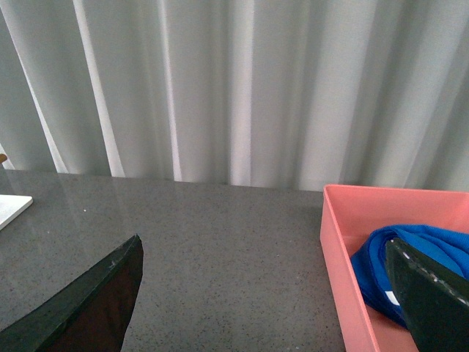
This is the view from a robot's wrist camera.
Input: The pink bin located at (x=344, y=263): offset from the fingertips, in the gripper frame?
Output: 0.124 meters right, 0.192 meters down, 0.176 meters forward
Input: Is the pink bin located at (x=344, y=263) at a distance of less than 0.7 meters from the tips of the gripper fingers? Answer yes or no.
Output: yes
